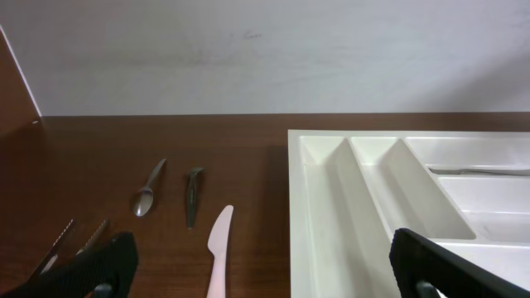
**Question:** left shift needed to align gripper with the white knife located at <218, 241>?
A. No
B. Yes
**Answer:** B.

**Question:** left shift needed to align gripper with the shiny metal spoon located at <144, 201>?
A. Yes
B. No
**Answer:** A.

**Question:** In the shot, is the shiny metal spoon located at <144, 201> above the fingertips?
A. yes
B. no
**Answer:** A.

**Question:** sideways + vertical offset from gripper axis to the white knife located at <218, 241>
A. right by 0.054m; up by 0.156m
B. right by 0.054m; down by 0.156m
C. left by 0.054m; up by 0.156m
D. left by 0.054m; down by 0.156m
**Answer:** D.

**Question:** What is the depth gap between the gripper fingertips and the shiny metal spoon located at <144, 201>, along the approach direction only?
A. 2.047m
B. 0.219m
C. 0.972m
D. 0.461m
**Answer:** B.

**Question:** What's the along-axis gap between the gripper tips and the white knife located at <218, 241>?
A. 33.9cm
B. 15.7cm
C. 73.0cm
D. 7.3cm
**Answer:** B.

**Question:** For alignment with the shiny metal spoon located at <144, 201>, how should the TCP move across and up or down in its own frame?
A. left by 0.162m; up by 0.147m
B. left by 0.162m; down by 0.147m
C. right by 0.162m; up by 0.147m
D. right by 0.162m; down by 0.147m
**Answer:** B.

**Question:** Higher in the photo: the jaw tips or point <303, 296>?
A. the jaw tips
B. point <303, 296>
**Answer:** A.

